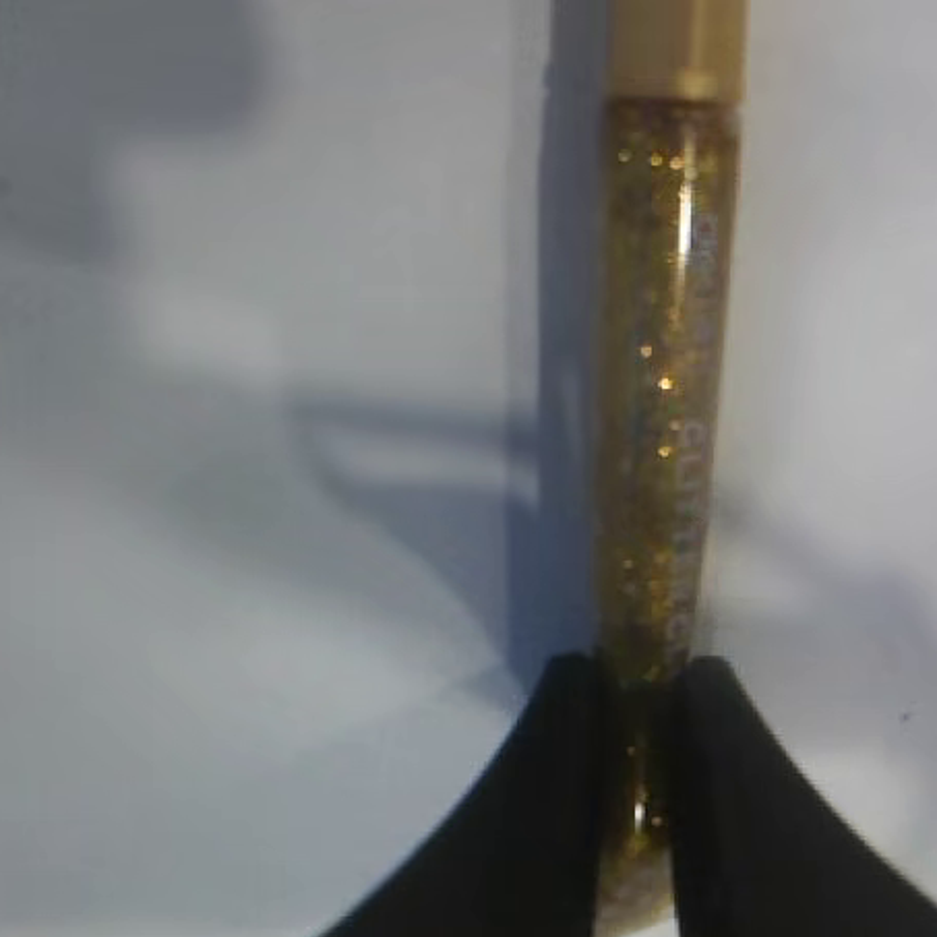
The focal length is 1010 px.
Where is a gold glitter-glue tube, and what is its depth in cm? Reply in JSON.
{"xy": [675, 50], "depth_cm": 9.5}
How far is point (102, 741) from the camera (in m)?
0.12
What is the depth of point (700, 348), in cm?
10.2
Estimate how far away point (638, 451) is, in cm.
10.4
